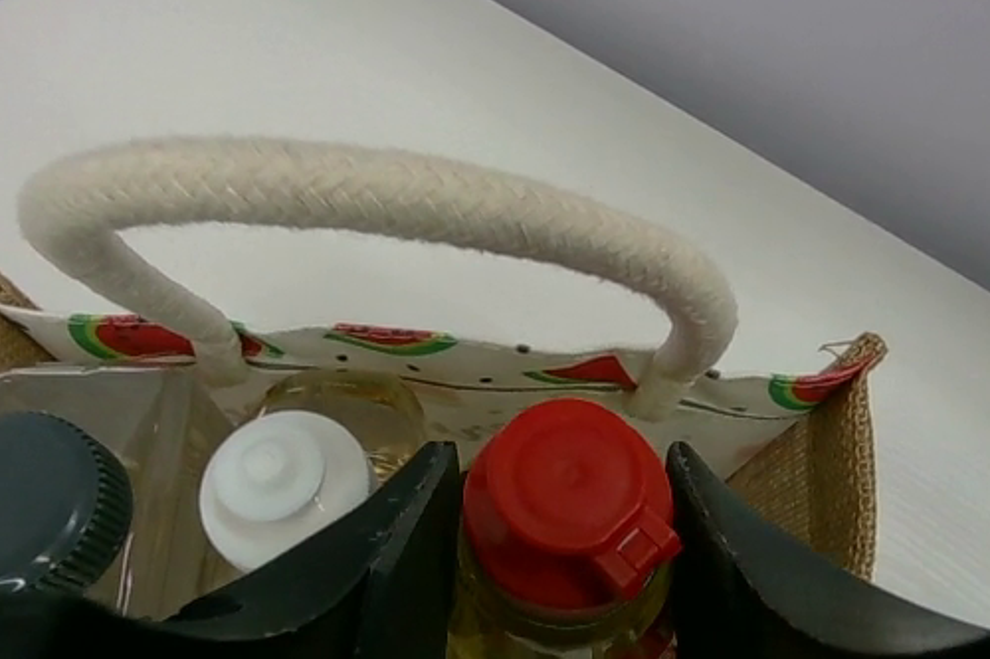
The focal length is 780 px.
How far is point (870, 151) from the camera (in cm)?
40.2
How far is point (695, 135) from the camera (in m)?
0.42
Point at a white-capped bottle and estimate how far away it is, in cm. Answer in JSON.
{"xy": [282, 483], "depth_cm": 13.1}
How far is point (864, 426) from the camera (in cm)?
17.7
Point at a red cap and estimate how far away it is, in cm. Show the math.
Position in the image: (567, 511)
Opposite edges: (494, 435), (644, 585)
Size in pixels = √((644 - 494)² + (585 - 435)²) = 212 px
Physical size ≈ 3.1 cm
Distance from the camera = focal length × physical size / size in pixels = 780 × 3.1 / 212 = 11.4 cm
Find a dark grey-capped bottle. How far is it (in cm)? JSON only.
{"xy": [8, 507], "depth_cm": 13.2}
